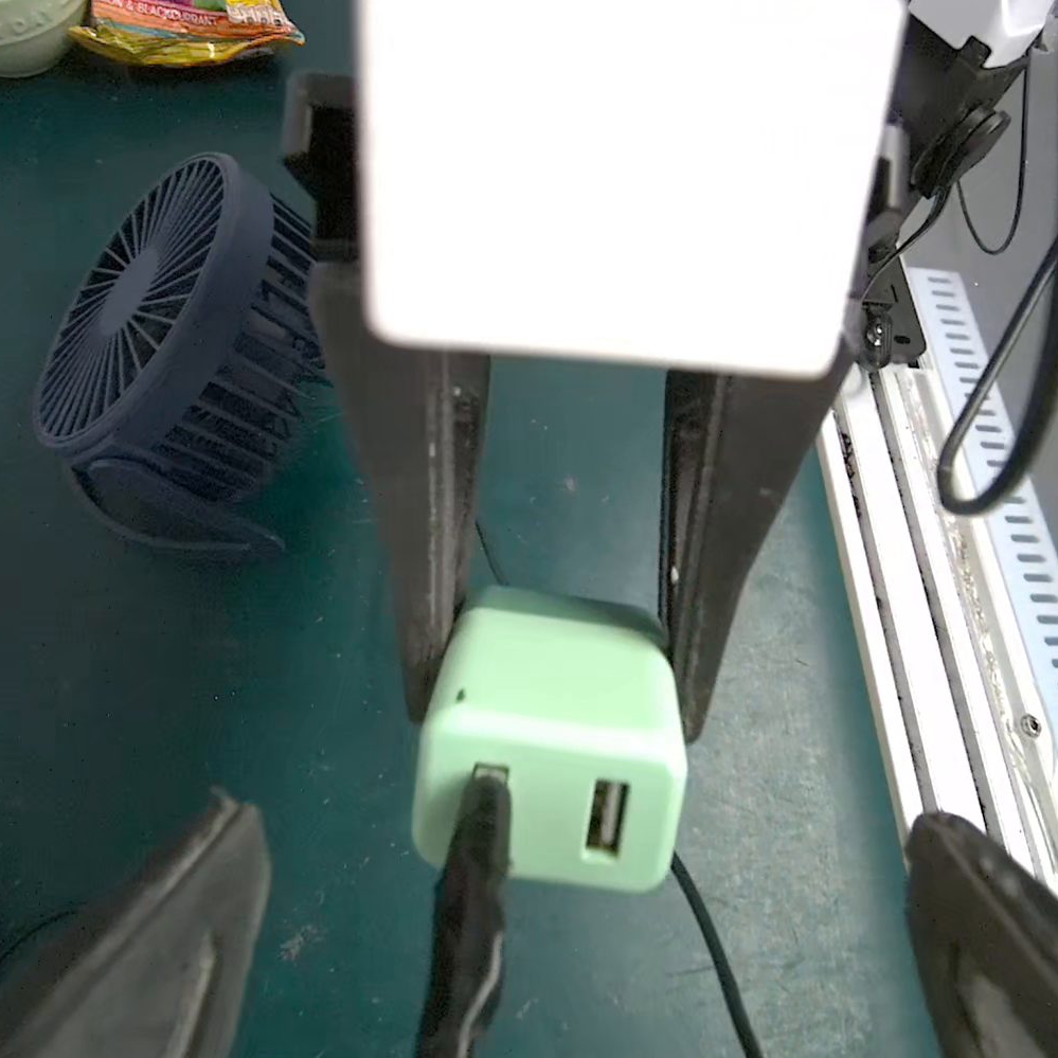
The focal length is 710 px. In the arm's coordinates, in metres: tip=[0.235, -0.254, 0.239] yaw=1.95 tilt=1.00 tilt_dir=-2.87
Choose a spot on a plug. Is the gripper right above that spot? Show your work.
Plug: at (549, 742)
Where the gripper would land: (573, 852)
Error right in the picture ≈ -0.006 m
Error up in the picture ≈ 0.013 m
Picture right, in the arm's axes = (cos(yaw), sin(yaw)) = (cos(1.95), sin(1.95)) = (-0.370, 0.929)
Picture up, in the arm's axes = (-sin(yaw), cos(yaw)) = (-0.929, -0.370)
Move = error right × picture right + error up × picture up = -0.006 × (-0.370, 0.929) + 0.013 × (-0.929, -0.370) = (-0.010, -0.010) m
New position = tip + move = (0.235, -0.254) + (-0.010, -0.010) = (0.225, -0.264) m
Length of the move = √((-0.010)² + (-0.010)²) = 0.014 m
Lined up (within 0.02 m)? 0.014 < 0.02, so yes
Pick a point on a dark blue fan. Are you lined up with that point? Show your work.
Dark blue fan: at (174, 346)
Where the gripper would land: (573, 852)
Error right in the picture ≈ -0.129 m
Error up in the picture ≈ 0.151 m
Picture right, in the arm's axes = (cos(yaw), sin(yaw)) = (cos(1.95), sin(1.95)) = (-0.370, 0.929)
Picture up, in the arm's axes = (-sin(yaw), cos(yaw)) = (-0.929, -0.370)
Move = error right × picture right + error up × picture up = -0.129 × (-0.370, 0.929) + 0.151 × (-0.929, -0.370) = (-0.093, -0.176) m
New position = tip + move = (0.235, -0.254) + (-0.093, -0.176) = (0.142, -0.430) m
Length of the move = √((-0.093)² + (-0.176)²) = 0.199 m
Lined up (within 0.02 m)? 0.199 ≥ 0.02, so no
